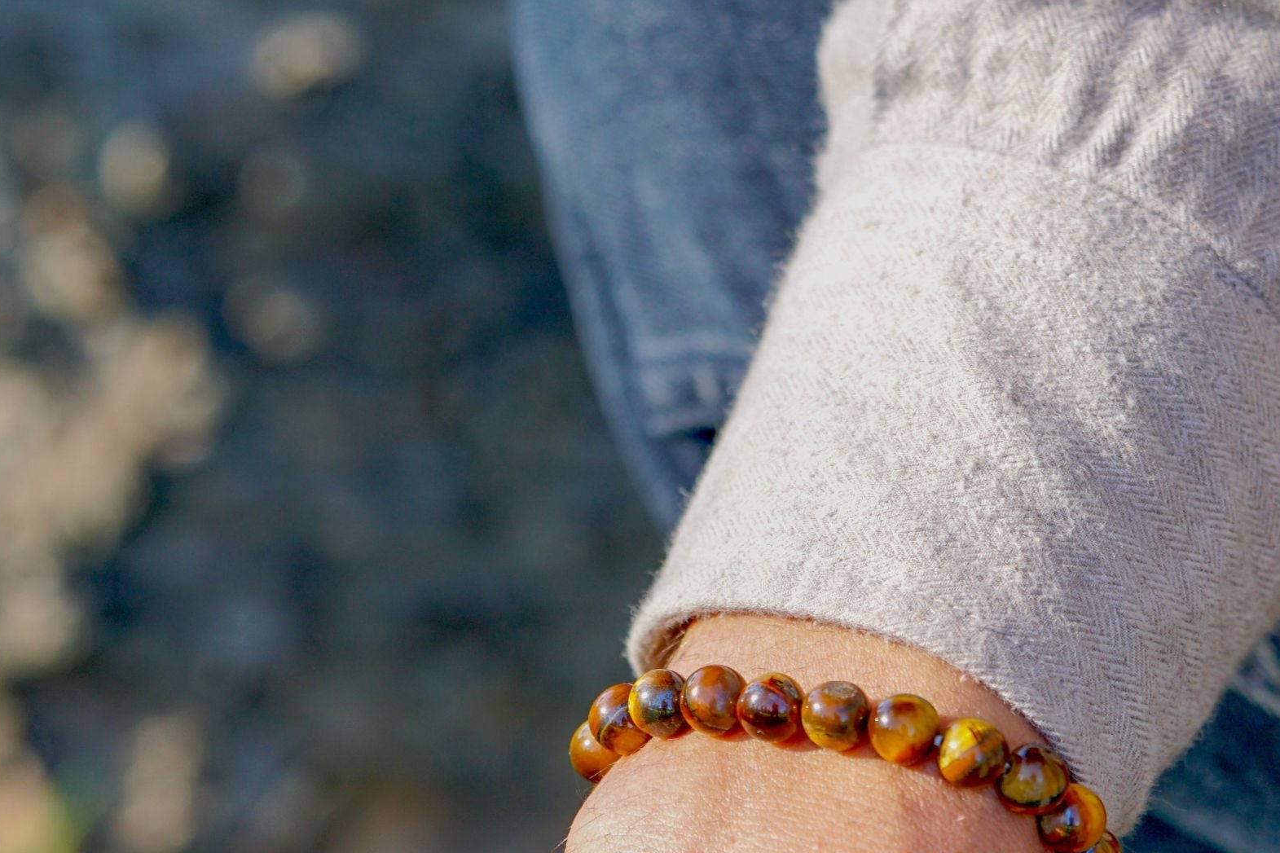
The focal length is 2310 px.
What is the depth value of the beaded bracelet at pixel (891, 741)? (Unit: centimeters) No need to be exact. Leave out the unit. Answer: 28
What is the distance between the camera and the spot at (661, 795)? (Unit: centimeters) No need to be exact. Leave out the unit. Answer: 29
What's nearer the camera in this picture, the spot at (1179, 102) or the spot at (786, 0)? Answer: spot at (1179, 102)
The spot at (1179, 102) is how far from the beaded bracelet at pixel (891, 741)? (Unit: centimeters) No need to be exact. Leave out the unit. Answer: 9
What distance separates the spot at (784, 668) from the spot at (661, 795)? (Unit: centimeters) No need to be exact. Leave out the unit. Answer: 2
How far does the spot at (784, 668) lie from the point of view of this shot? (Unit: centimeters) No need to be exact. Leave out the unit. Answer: 29
